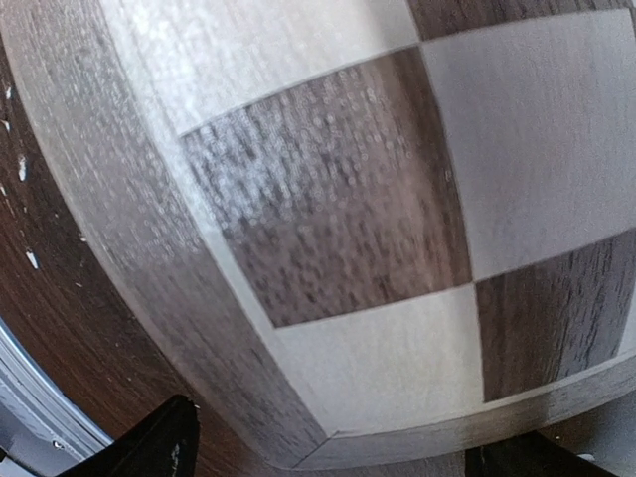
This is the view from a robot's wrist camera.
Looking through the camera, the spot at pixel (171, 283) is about 1.9 inches away.
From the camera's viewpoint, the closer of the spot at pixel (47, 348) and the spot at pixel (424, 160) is the spot at pixel (424, 160).
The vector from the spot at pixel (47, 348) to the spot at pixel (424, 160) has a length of 6.3 inches.
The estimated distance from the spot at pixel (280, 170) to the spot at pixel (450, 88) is 0.8 inches.
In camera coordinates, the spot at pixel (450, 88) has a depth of 1.2 inches.
